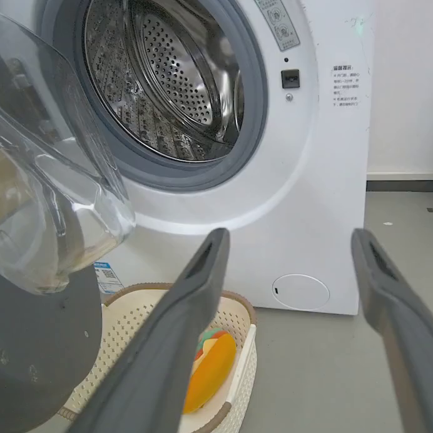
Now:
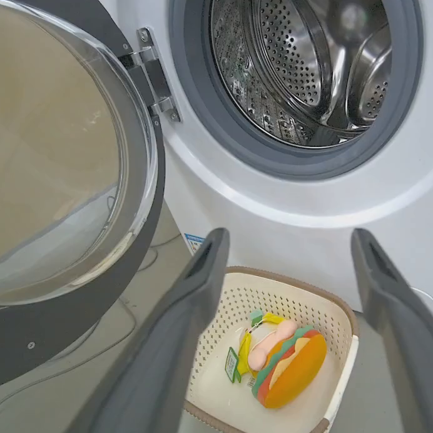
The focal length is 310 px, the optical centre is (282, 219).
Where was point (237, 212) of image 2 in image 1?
[134, 229]
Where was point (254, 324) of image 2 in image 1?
hidden
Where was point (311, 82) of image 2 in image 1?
[202, 103]
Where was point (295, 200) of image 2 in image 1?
[187, 210]
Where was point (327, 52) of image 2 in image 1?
[211, 75]
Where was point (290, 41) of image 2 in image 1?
[177, 66]
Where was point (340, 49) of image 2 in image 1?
[223, 72]
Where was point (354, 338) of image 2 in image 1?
[251, 326]
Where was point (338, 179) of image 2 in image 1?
[222, 186]
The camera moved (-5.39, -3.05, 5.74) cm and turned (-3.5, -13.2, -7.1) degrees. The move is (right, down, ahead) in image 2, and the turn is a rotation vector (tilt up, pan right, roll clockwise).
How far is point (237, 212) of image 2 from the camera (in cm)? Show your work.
Match in image 1: (134, 229)
Lens distortion: small
Without the rotation = (134, 229) rotated by (3.5, 13.2, 7.1) degrees = (215, 197)
Shift in x = 215 - 237 = -22 px
Pixels from centre = 215 - 282 = -67 px
Depth = (focal length × move right - pixels from centre × move ahead) / shift = (310 × (-5.39) - (-67) × 5.74) / (-22) = (-1670.9 - (-384.58)) / (-22) = -1286.32 / (-22) = 58.5 cm
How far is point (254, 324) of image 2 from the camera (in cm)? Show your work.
Match in image 1: hidden, so can't triangulate
Estimated depth ≈ 57.9 cm
